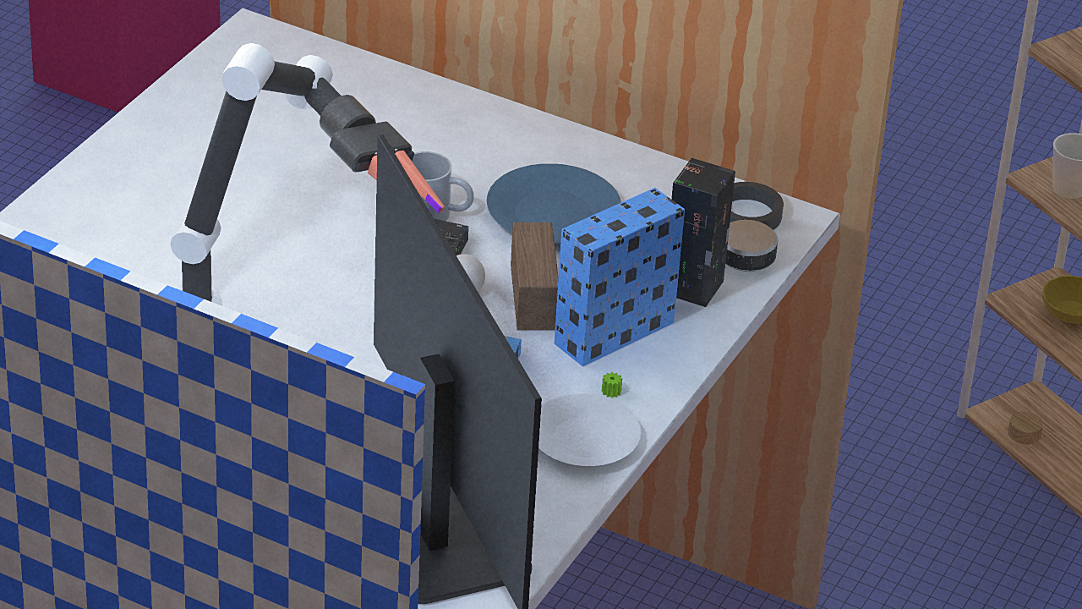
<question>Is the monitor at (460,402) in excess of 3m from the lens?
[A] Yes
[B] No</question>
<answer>A</answer>
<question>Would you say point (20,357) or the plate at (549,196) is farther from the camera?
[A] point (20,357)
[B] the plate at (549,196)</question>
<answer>B</answer>
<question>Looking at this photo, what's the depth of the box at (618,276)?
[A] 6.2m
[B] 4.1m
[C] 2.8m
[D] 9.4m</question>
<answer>B</answer>
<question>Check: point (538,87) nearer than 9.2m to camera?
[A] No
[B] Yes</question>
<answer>B</answer>
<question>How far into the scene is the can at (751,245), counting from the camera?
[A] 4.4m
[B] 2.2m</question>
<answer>A</answer>
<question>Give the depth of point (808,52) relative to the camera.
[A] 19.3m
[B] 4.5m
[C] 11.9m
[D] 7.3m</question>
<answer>B</answer>
